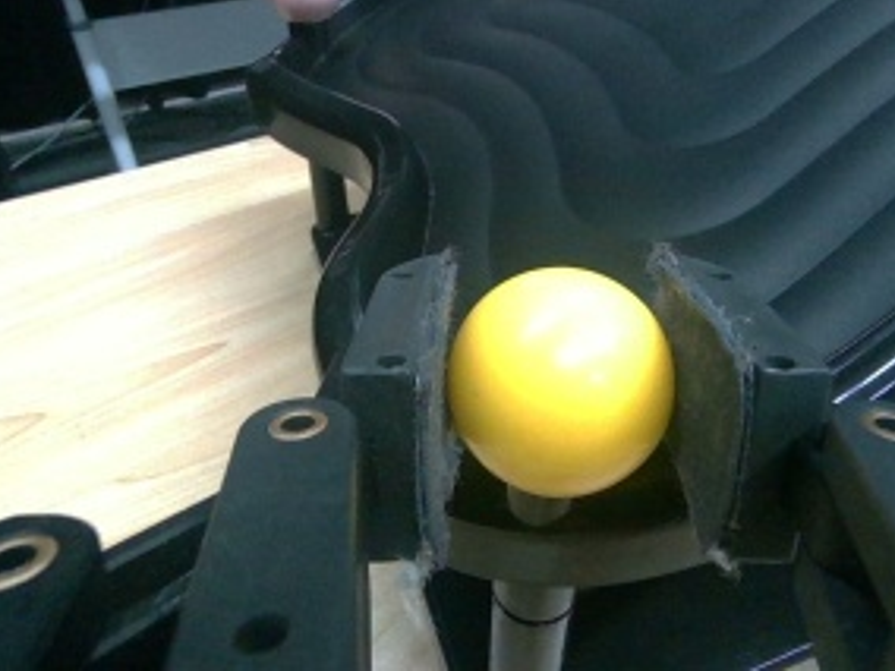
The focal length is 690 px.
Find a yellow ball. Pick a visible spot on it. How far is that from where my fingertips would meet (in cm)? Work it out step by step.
Where the fingertips would meet: pixel (550, 339), depth ≈ 11.4 cm
Yellow ball: pixel (559, 382), depth ≈ 8.1 cm
Forward = object depth - fingertip depth = 8.1 - 11.4 = -3.3 cm
Right of the fingertips ≈ -0.2 cm
Down from the fingertips ≈ 0.3 cm
Total distance = √(forward² + right² + down²) = √((-3.3)² + (-0.2)² + 0.3²) = 3.3 cm
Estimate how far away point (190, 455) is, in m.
0.247
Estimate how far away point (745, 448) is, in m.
0.072
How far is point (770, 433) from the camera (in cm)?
7.1
